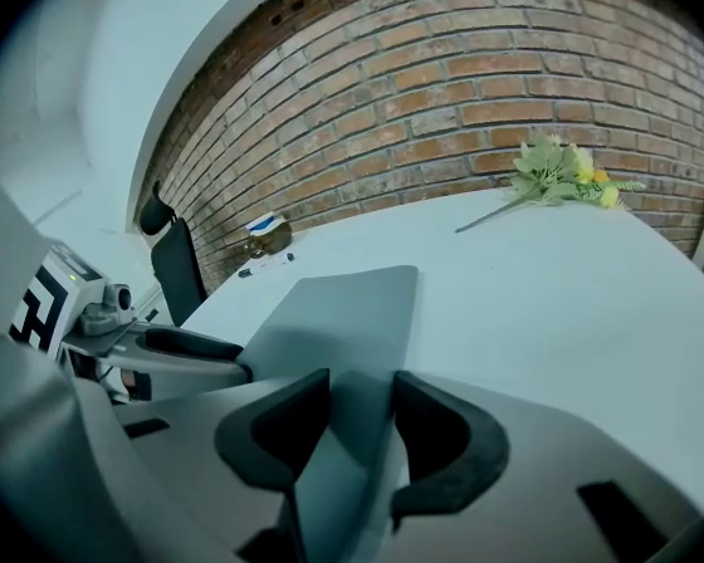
1. Quick check: how far is the spot at pixel (346, 253) from the spot at pixel (187, 282) in centimeters? Format: JSON
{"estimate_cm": 74.4}
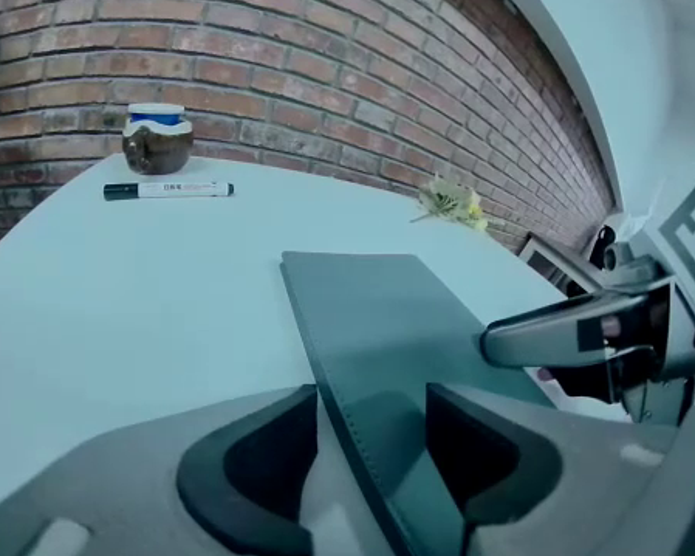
2. Quick check: how far is the spot at pixel (475, 154) from the spot at pixel (568, 260) in centimeters? Format: JSON
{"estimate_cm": 84.8}
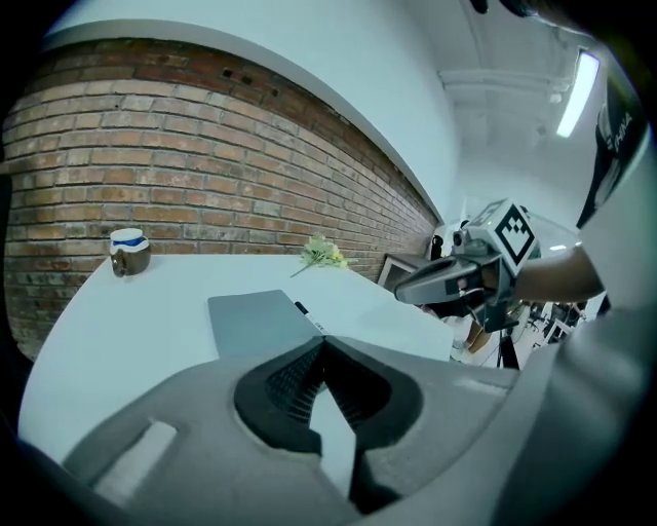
3. Quick check: how far is the spot at pixel (190, 349) from the spot at pixel (381, 316) in centimeters? Format: JSON
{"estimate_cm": 37.7}
